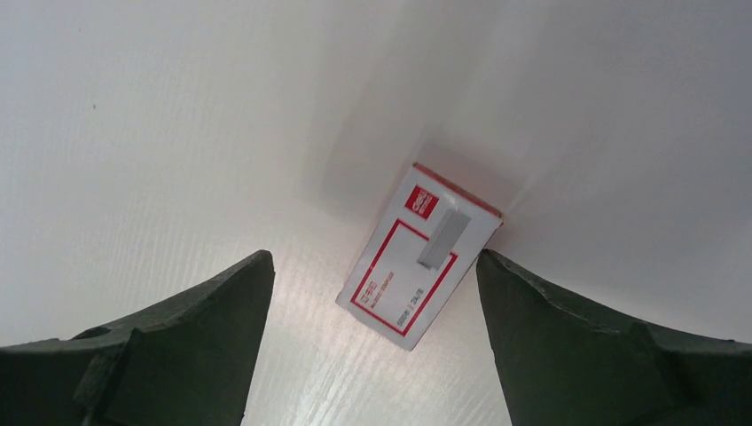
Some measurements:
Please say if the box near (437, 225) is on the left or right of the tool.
Right.

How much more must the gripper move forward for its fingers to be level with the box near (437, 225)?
0.6 cm.

